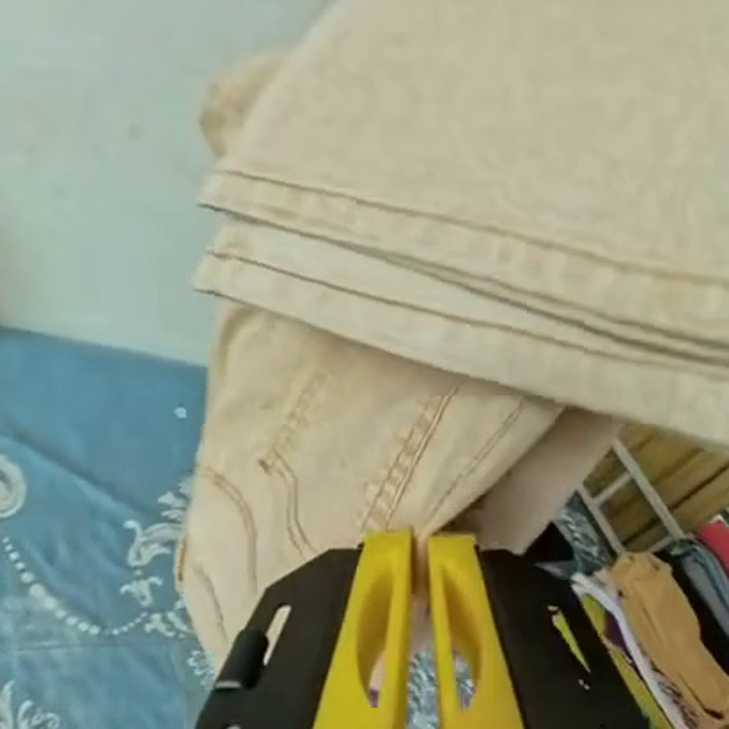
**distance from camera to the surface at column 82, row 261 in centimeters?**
97.8 centimeters

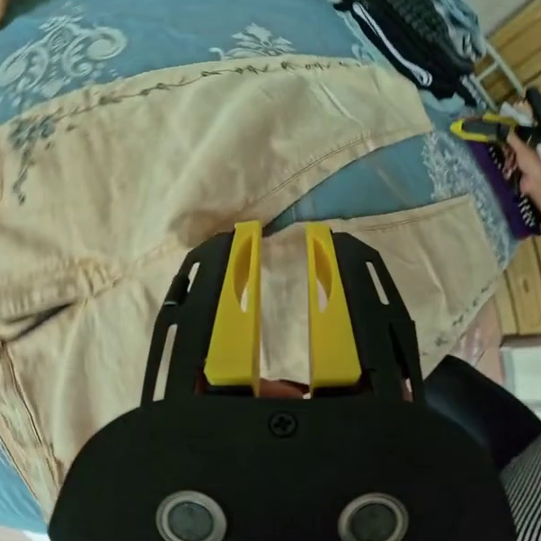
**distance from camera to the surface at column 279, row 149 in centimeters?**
39.0 centimeters

